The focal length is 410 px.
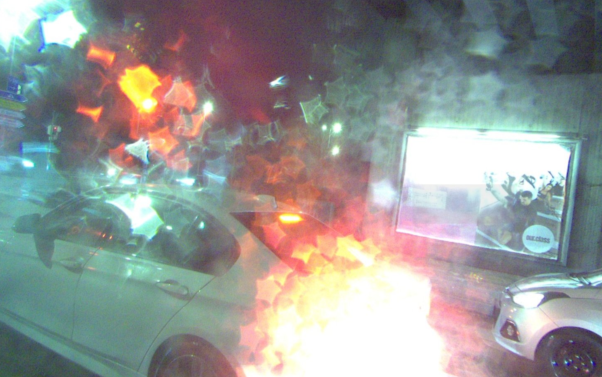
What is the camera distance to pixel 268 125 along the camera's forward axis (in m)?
29.4

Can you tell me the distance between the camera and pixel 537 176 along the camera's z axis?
9.63 meters

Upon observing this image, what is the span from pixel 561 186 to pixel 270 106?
2270cm

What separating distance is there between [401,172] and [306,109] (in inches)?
1134

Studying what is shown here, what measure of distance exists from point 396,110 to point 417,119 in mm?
615

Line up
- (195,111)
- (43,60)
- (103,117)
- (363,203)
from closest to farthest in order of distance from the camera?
(363,203), (43,60), (103,117), (195,111)

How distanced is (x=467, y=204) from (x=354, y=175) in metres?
6.37

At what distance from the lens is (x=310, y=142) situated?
37344 millimetres

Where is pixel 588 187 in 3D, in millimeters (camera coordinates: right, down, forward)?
(6293, -22, 9275)

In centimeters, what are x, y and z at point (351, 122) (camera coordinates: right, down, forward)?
(440, -562, 3659)

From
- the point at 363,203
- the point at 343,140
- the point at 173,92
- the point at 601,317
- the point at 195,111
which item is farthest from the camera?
the point at 195,111

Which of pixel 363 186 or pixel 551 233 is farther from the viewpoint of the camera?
pixel 363 186

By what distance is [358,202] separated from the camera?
46.0 ft

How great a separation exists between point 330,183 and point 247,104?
15.1 m

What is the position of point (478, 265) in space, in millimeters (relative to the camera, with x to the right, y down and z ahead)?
(4312, 1808, 10142)

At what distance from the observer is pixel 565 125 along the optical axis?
9.53 m

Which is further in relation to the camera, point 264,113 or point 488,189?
point 264,113

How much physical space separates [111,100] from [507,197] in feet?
132

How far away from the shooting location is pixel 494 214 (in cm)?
995

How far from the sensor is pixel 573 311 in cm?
411

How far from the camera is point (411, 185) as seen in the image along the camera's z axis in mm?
10842

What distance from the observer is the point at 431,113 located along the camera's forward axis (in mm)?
10817

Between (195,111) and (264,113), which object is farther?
(195,111)
